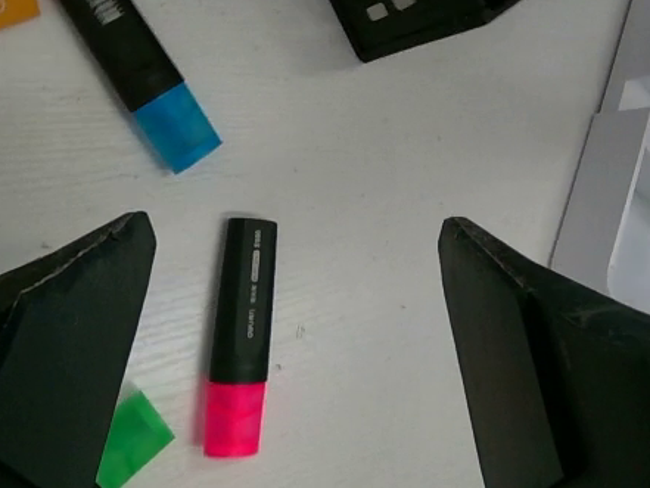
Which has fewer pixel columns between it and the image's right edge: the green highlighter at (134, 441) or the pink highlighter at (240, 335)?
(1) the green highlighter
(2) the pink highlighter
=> (2) the pink highlighter
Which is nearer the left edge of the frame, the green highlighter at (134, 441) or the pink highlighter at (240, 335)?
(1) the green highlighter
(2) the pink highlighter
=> (1) the green highlighter
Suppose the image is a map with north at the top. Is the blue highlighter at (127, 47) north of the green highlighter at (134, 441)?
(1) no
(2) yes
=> (2) yes
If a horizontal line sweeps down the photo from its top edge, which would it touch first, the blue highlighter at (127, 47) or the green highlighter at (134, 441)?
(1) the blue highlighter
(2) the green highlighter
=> (1) the blue highlighter
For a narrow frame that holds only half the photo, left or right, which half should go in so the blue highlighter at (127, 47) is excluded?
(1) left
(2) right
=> (2) right
